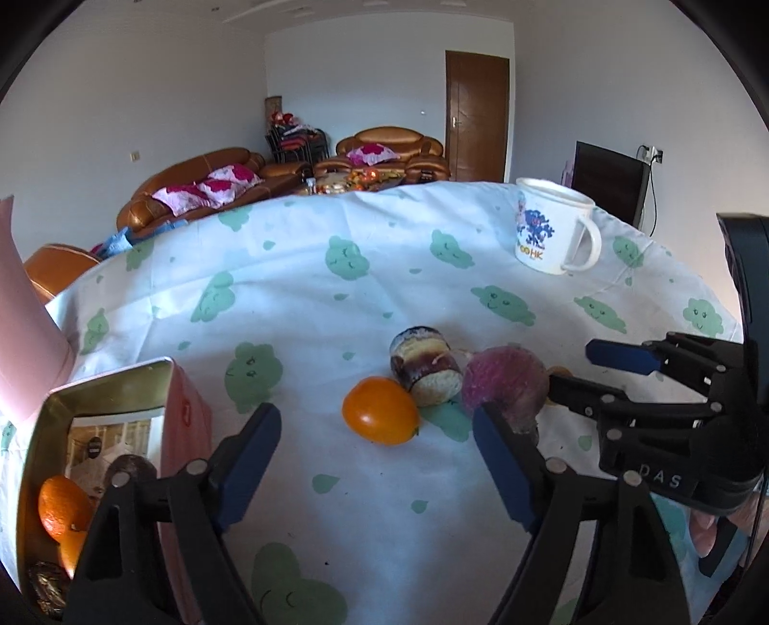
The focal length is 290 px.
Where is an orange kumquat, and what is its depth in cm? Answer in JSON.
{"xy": [380, 410], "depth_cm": 14.0}
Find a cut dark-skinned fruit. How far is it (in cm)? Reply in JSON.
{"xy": [426, 366], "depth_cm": 15.7}
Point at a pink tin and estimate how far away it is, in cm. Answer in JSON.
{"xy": [185, 409], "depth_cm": 13.4}
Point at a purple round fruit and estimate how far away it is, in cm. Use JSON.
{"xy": [505, 387], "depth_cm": 13.0}
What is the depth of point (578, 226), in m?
0.25
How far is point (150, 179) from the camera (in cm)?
175.5
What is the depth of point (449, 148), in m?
3.39
